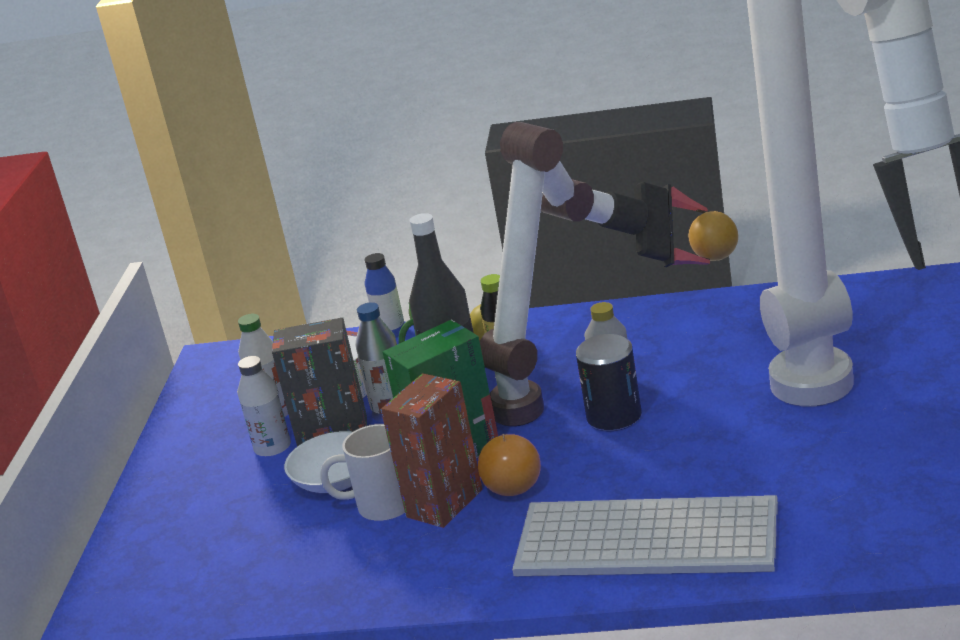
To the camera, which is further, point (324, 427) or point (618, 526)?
point (324, 427)

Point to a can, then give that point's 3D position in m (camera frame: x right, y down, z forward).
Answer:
(609, 382), at (0.167, 0.081, 2.077)

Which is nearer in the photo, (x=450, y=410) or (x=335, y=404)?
(x=450, y=410)

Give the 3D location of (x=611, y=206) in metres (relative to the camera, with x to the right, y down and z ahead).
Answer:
(0.185, -0.159, 2.263)

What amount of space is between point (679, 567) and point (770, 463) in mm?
235

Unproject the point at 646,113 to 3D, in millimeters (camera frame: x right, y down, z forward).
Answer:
(386, -479, 3740)

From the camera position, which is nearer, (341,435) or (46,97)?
(341,435)

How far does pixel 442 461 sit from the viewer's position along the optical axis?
6.458 feet

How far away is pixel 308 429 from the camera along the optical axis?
7.185 ft

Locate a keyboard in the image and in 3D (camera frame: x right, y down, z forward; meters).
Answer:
[649, 536], at (0.198, 0.253, 1.880)

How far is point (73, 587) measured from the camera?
2017mm

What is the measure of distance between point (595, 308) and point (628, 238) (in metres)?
1.649

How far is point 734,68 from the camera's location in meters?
5.228

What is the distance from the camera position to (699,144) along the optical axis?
3651 mm

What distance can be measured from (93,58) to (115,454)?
178.15 inches

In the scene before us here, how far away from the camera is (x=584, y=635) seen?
291.7cm

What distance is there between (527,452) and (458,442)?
8.7 centimetres

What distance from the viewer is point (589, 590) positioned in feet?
6.034

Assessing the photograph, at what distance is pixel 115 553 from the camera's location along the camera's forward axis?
81.38 inches
